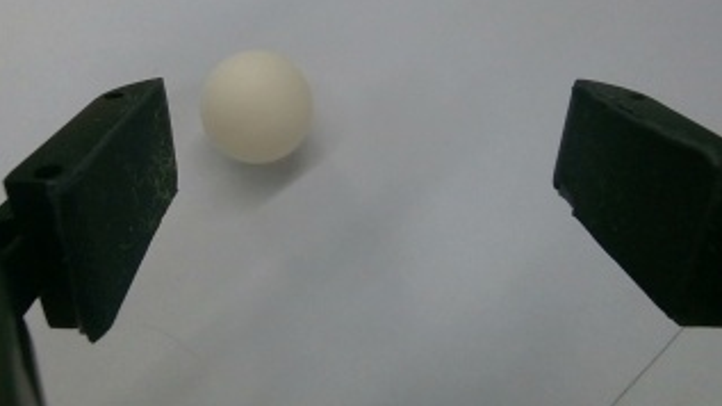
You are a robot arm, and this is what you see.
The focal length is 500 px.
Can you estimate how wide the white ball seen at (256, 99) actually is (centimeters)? 3.7 centimeters
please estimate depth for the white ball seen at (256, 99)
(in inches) 6.4 inches
